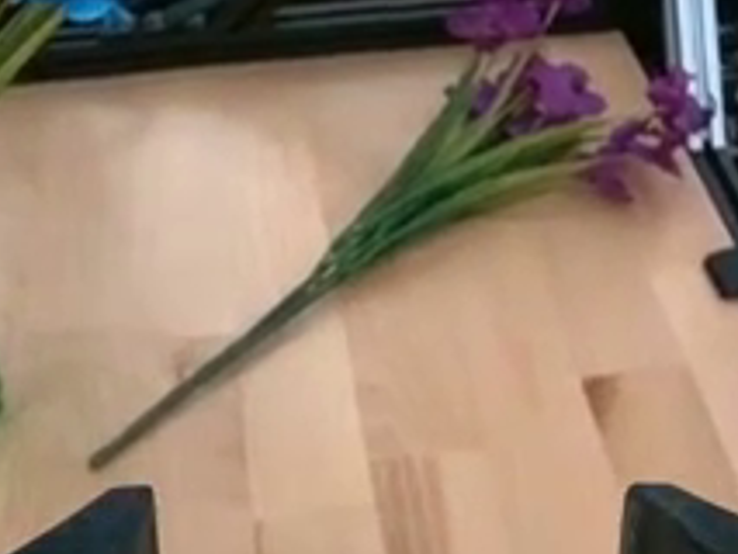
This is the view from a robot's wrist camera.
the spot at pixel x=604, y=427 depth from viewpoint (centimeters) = 46
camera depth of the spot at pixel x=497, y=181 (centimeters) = 54
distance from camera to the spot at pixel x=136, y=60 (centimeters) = 63
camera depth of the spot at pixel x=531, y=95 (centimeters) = 55
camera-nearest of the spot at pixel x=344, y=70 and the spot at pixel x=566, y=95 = spot at pixel x=566, y=95
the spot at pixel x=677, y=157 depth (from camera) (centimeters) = 58
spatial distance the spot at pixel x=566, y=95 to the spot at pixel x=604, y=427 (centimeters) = 17
